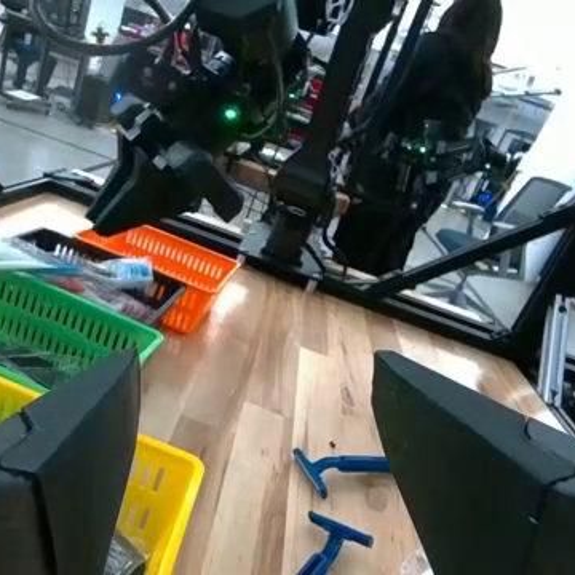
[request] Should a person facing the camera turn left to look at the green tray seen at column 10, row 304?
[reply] No
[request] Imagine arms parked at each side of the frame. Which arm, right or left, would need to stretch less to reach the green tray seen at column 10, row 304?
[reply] Left
